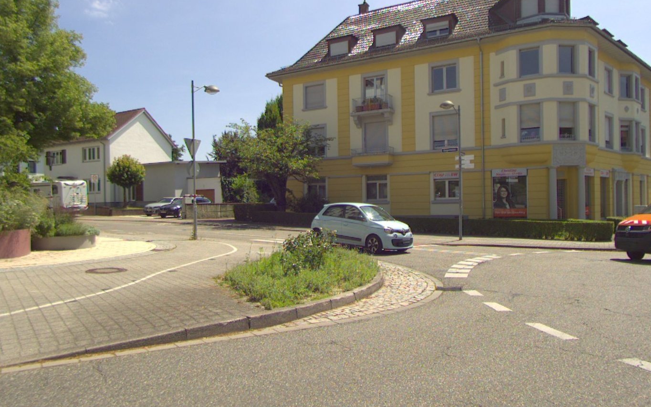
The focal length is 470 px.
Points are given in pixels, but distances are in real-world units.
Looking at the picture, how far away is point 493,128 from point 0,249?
2543 cm

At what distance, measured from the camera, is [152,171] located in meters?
42.3

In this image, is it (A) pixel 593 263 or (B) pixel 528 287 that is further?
(A) pixel 593 263

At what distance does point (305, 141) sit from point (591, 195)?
1782 cm

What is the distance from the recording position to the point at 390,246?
16.1 metres

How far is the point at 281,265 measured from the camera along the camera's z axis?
8.09 metres

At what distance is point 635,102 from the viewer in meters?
34.6

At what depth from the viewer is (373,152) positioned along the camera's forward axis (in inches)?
1204

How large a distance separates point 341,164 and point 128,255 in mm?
22905

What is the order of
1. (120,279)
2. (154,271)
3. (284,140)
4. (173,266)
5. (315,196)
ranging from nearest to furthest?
(120,279) < (154,271) < (173,266) < (315,196) < (284,140)

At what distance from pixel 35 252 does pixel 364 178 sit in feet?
77.3

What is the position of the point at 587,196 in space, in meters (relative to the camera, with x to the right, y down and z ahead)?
(15.93, -0.38, 29.49)

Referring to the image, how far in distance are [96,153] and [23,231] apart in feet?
120

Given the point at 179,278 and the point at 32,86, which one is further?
the point at 32,86

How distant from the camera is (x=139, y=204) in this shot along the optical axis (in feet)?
125

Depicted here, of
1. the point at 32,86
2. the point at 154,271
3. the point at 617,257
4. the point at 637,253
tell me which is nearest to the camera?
the point at 154,271

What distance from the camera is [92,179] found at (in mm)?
44767

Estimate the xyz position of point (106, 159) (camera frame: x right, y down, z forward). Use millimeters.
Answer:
(-20899, -4049, 43755)

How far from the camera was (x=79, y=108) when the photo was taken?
24016 millimetres

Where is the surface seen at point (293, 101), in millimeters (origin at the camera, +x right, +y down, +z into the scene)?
(-2397, -7176, 34471)

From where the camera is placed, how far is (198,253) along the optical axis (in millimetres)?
11705

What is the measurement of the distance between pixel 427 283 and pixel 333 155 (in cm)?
2418
